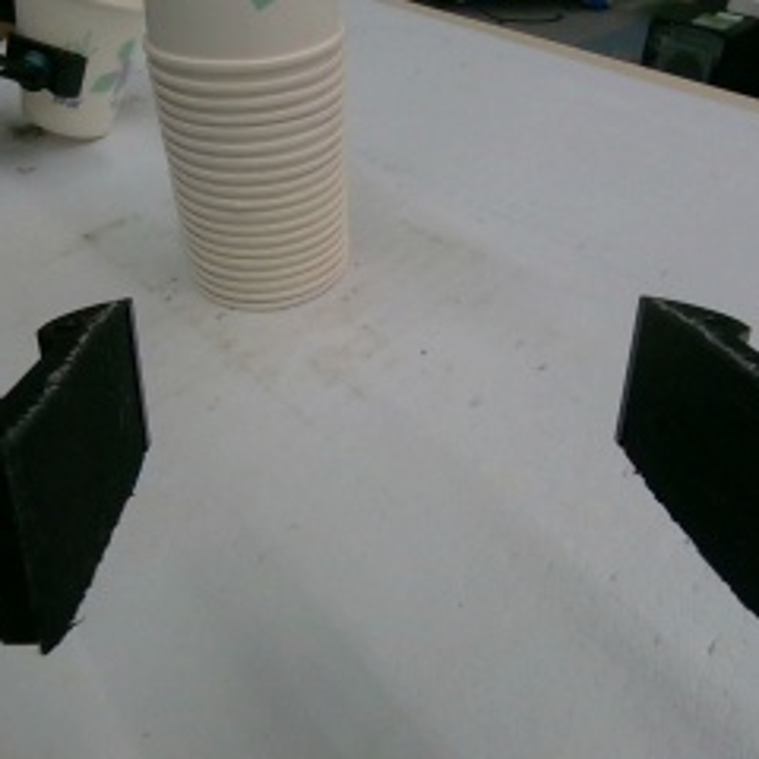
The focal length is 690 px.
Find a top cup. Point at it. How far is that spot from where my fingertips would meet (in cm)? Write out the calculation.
Where the fingertips would meet: at (382, 418), depth ≈ 11.2 cm
Top cup: at (203, 39), depth ≈ 21.9 cm
Ahead = object depth − fingertip depth = 21.9 − 11.2 = 10.7 cm
Right of the fingertips ≈ -4.9 cm
Down from the fingertips ≈ -11.5 cm
Straight-line distance = √(ahead² + right² + down²) = √(10.7² + (-4.9)² + (-11.5)²) = 16.5 cm
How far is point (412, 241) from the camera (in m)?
0.322
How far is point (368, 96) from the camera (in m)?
0.449
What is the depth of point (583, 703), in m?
0.171
